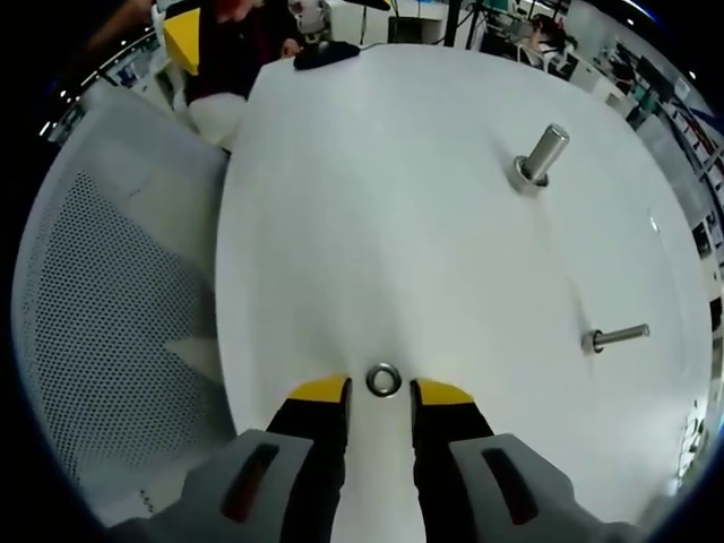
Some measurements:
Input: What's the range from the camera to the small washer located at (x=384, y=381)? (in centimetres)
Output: 11.9
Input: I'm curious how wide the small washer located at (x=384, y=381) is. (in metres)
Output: 0.019
